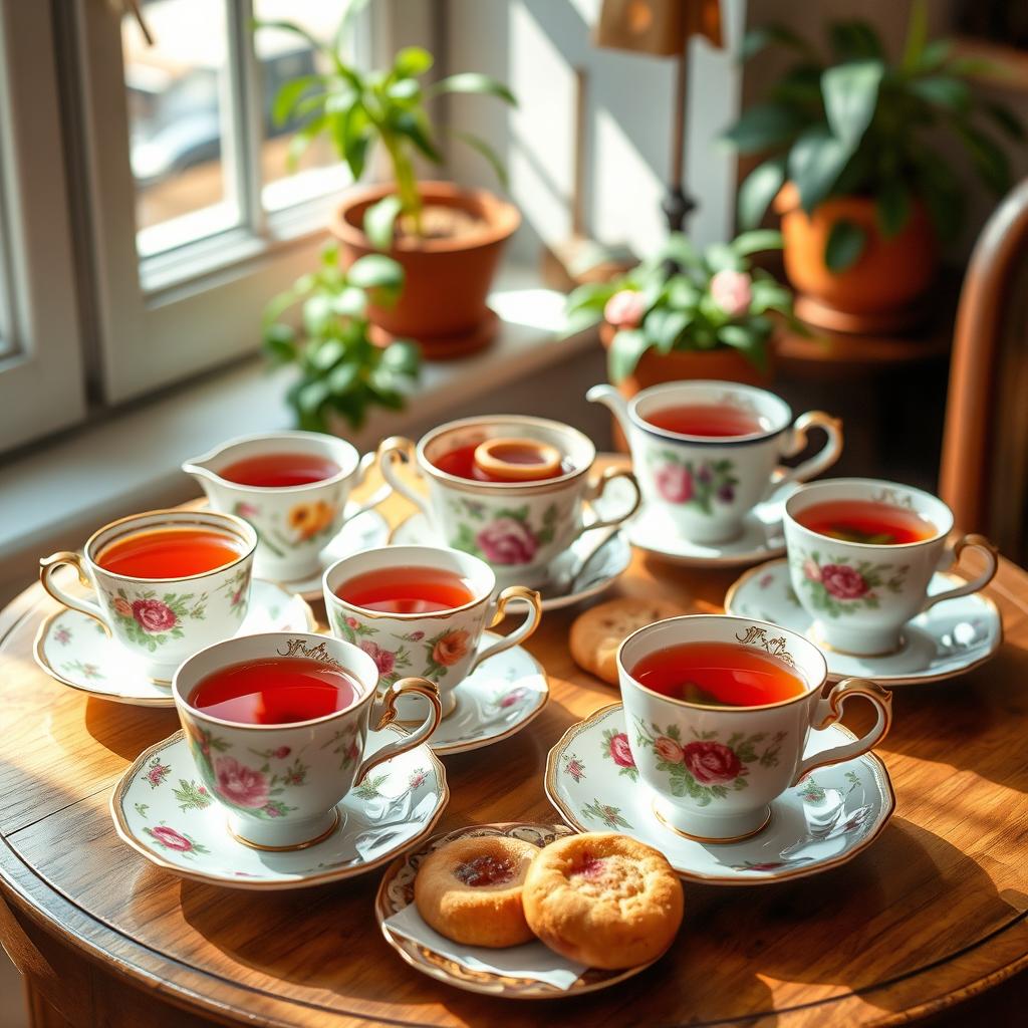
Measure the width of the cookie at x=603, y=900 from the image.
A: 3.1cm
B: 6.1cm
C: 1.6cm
B: 6.1cm
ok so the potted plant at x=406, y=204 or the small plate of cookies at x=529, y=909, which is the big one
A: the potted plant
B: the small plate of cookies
A: the potted plant
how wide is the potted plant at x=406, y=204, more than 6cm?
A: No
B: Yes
B: Yes
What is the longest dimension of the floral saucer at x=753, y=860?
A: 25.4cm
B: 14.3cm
B: 14.3cm
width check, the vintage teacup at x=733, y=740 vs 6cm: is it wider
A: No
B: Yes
B: Yes
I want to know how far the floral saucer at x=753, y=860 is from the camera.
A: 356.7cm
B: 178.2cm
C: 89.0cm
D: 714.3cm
C: 89.0cm
